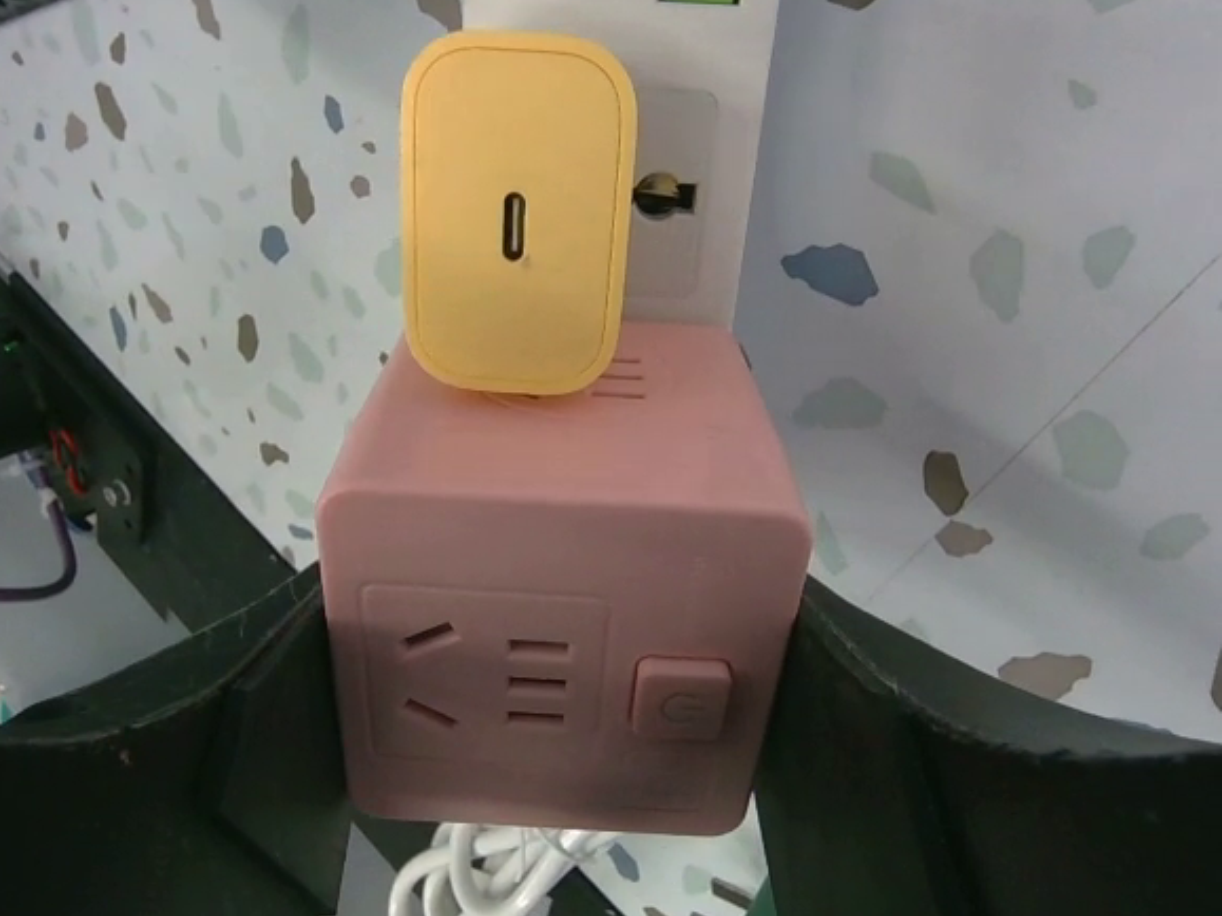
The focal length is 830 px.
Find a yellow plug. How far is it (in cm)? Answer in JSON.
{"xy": [516, 117], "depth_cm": 10.1}
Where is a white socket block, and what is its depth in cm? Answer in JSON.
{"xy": [699, 58], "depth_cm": 12.7}
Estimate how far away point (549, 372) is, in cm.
11.1
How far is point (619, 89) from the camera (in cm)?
10.0
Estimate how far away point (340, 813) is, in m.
0.117
